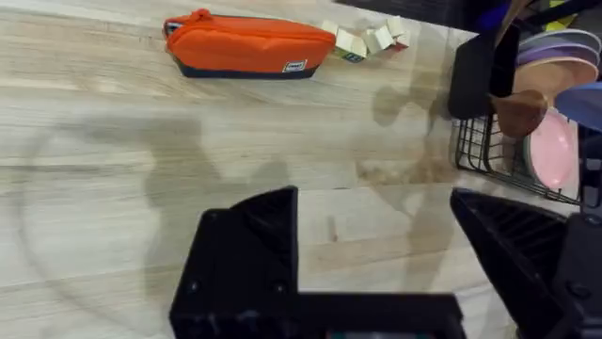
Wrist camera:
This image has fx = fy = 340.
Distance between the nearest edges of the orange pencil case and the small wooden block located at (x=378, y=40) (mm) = 103
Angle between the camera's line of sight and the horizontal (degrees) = 64
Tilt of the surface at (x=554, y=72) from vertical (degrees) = 17
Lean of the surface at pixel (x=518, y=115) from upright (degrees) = 11
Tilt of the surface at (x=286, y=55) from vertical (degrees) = 18
